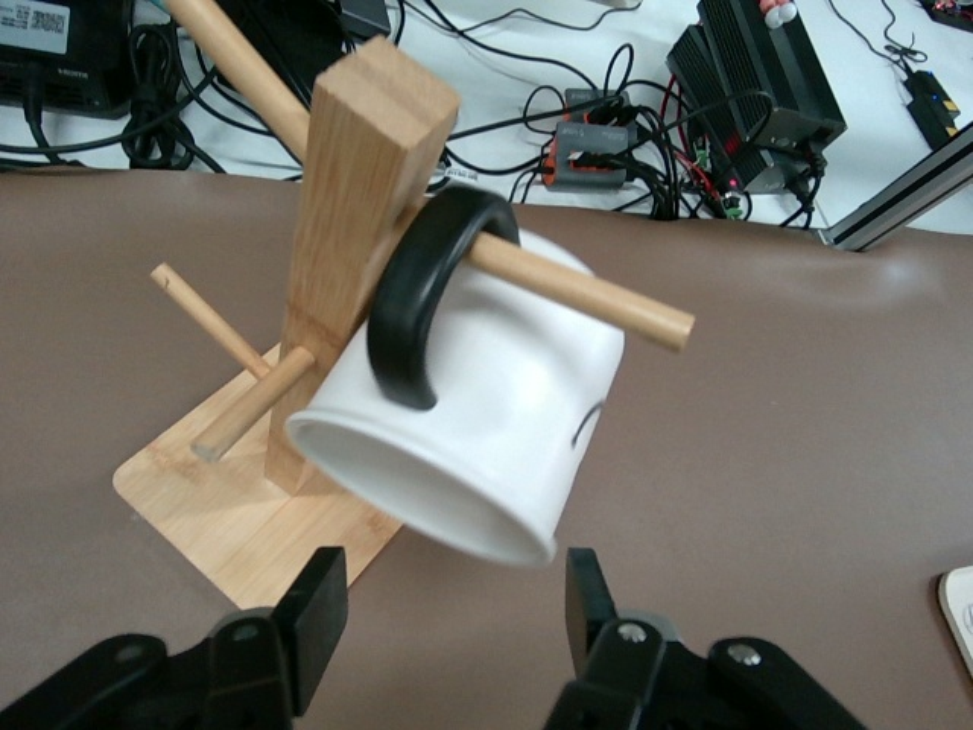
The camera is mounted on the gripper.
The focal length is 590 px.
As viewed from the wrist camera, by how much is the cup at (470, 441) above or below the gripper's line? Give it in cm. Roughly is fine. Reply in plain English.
The up/down offset of the cup at (470, 441) from the tool axis, in the gripper's frame, is 4 cm up.
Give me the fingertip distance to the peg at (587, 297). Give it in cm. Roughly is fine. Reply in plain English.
The distance from the fingertips to the peg at (587, 297) is 9 cm.
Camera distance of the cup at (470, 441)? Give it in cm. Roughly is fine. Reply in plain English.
The cup at (470, 441) lies at roughly 16 cm from the camera.
